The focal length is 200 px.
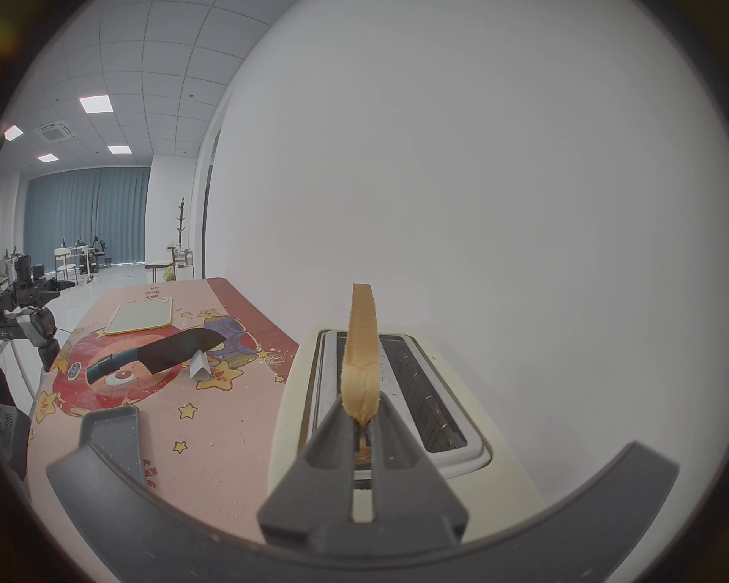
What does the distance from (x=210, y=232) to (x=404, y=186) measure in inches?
60.05

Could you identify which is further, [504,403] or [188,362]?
[188,362]

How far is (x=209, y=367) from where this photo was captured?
28.0 cm

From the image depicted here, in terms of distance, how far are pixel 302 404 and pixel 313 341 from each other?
7.8 cm

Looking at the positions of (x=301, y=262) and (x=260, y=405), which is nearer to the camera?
(x=260, y=405)

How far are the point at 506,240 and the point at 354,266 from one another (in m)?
0.209

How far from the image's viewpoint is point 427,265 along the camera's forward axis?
230mm

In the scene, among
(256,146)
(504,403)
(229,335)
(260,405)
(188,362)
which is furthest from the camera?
(256,146)

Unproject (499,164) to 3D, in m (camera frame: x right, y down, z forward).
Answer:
(0.145, -0.136, 0.162)

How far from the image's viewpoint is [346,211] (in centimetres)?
30.7

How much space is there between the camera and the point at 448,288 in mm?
215

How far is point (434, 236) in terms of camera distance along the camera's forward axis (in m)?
0.221

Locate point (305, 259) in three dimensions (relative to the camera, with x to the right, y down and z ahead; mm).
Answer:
(-119, -66, 390)

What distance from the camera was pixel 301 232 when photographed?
39.5 cm

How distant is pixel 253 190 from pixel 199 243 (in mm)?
2762

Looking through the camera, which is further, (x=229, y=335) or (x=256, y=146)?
(x=256, y=146)

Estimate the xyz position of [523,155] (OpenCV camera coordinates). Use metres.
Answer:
(0.166, -0.141, 0.143)

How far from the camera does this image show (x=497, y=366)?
182 millimetres

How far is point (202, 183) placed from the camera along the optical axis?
2146mm

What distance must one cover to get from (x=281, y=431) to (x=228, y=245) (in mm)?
994

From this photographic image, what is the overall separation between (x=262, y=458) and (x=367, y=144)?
1.511ft

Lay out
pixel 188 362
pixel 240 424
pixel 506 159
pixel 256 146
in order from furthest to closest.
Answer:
pixel 256 146, pixel 188 362, pixel 240 424, pixel 506 159

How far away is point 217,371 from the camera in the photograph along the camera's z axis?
0.297 metres
